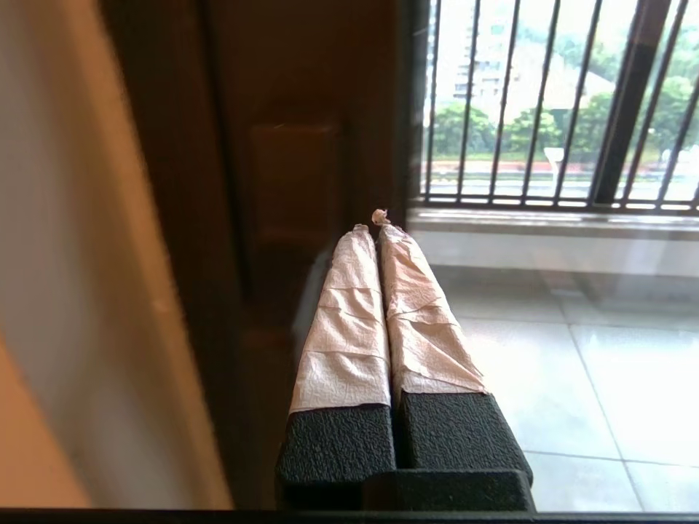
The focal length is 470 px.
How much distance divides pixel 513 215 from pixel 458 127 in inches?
15.27

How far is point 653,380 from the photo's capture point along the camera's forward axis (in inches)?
58.30

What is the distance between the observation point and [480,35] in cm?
160.4

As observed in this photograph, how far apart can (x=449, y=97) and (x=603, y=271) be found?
2.815ft

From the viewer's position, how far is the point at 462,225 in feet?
5.783

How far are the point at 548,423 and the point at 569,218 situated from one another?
766 millimetres

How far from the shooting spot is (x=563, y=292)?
1.807m

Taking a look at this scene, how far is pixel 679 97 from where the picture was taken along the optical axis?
1.623 meters

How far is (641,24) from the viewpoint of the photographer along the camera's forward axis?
4.991ft

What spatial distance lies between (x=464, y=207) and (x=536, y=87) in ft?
1.584

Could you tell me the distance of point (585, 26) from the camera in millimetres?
1550

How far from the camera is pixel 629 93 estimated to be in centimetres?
164.8

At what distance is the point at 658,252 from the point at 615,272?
0.497 ft

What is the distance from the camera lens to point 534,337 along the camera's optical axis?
1646 mm

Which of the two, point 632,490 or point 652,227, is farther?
point 652,227

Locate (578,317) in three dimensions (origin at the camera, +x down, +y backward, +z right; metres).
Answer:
(0.200, -1.712, 0.818)

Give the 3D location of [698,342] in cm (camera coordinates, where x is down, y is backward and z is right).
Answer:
(26.8, -158.7, 115.7)

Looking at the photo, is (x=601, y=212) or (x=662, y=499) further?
(x=601, y=212)

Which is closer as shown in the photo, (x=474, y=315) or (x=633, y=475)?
(x=633, y=475)

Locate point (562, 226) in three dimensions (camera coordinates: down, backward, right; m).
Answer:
(-0.125, -1.713, 0.759)

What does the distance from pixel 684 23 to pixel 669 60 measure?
0.356 ft
